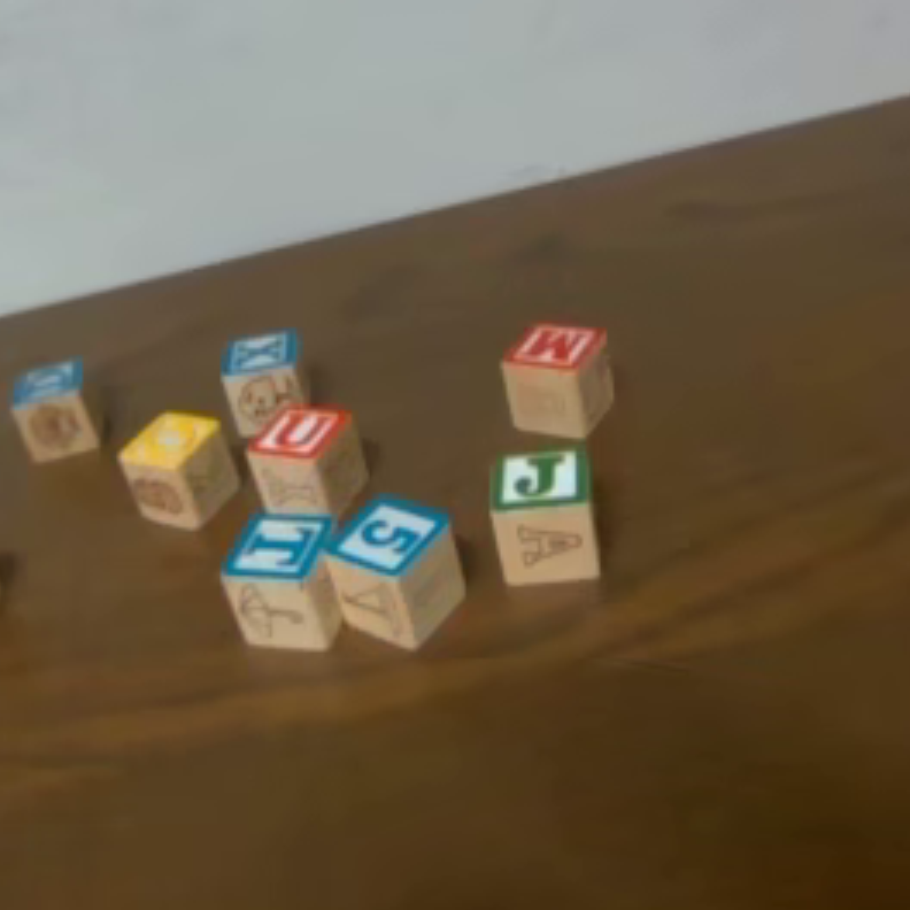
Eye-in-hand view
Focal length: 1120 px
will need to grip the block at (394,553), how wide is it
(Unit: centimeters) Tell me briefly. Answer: Edge to edge, the block at (394,553) spans 3.8 centimeters.
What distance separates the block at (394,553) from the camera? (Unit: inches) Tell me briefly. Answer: The block at (394,553) lies at roughly 13.2 inches from the camera.
